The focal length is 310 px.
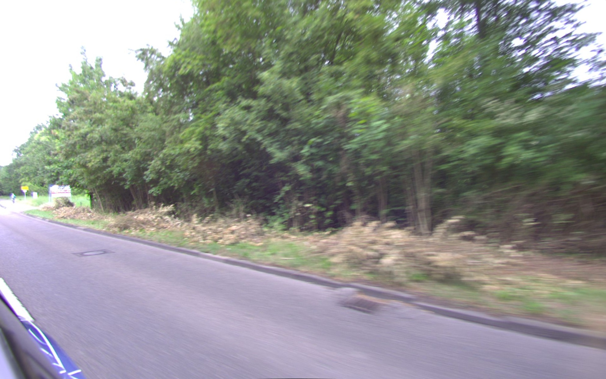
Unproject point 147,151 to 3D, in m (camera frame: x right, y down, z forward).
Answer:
(-6.87, -1.65, 14.33)

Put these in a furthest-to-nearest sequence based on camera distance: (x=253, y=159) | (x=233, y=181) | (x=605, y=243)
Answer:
(x=233, y=181), (x=253, y=159), (x=605, y=243)

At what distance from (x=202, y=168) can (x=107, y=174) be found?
776 centimetres

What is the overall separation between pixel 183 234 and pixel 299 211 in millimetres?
3599

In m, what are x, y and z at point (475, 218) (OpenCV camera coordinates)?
(4.04, 0.67, 7.19)

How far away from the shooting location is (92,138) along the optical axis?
17.6 m

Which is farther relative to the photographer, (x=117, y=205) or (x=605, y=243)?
(x=117, y=205)

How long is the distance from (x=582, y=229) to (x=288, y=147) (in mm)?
6884

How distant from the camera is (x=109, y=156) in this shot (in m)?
15.9

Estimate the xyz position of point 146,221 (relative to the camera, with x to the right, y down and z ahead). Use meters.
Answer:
(-5.48, 1.16, 11.37)

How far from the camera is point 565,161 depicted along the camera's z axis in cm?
632

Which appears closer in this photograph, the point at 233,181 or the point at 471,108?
the point at 471,108

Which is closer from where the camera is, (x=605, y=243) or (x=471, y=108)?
(x=605, y=243)

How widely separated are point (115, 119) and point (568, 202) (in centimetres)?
1676

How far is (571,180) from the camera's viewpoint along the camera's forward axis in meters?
6.01

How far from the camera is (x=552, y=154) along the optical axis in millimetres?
5627

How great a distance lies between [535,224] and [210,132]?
8986 mm

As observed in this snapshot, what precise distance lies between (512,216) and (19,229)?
61.9 feet

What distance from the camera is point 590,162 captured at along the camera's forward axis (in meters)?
5.78

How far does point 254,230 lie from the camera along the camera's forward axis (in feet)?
27.2

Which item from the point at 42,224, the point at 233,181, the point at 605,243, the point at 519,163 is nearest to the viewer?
the point at 605,243

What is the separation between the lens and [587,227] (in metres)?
6.28

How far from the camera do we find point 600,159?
221 inches
